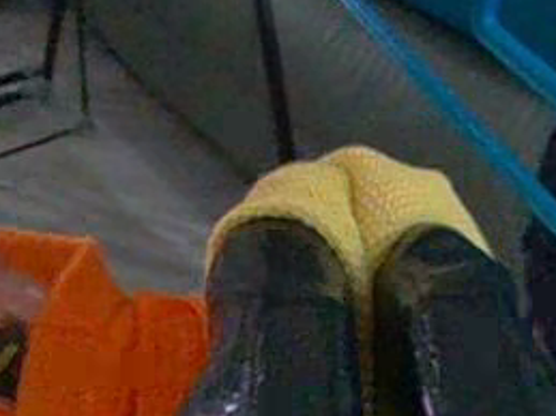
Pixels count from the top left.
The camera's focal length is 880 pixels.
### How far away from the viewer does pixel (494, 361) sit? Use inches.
Around 2.7 in.

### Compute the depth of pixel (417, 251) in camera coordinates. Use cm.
Around 8.4 cm.

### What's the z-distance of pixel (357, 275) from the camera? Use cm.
Around 8.7 cm.

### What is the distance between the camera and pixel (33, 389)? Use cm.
Around 13.3 cm.

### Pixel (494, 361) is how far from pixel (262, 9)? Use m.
Around 0.793 m.

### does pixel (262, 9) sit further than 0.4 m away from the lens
Yes.

